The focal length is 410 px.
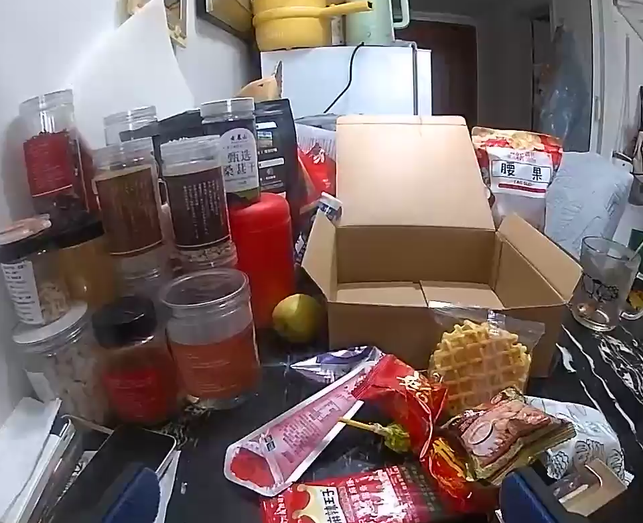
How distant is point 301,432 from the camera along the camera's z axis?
0.980 feet

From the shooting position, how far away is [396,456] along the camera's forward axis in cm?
29.5

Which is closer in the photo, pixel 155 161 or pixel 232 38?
pixel 155 161

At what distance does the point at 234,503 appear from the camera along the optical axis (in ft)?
0.841

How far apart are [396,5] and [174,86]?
852 millimetres

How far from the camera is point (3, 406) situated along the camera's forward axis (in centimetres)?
27.4

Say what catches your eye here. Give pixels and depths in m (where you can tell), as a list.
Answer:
- red flat packet (361, 513): 0.236 m
- wrapped waffle (481, 363): 0.311 m
- crinkled red wrapper (408, 403): 0.289 m
- long clear-ended pouch (301, 436)
- brown foil pack (508, 436): 0.223 m
- open cardboard box (421, 275): 0.594 m

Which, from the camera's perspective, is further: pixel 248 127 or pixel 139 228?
pixel 248 127

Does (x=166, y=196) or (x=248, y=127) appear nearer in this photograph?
(x=166, y=196)

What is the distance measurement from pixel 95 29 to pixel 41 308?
1.266ft

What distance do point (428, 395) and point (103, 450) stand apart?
277 mm

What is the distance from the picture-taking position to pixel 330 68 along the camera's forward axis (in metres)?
1.150

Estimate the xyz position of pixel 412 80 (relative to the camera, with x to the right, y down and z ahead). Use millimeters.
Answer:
(272, -566, 1161)

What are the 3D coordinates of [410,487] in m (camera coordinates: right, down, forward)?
(0.065, 0.157, 0.254)

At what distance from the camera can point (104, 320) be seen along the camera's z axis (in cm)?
31.2

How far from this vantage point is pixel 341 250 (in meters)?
0.587

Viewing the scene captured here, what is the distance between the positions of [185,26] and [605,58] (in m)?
2.021

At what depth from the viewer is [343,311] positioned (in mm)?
362
